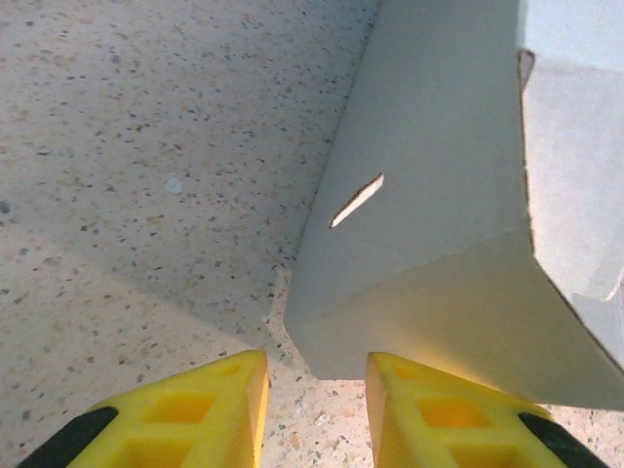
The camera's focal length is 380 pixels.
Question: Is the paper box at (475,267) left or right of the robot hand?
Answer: Right

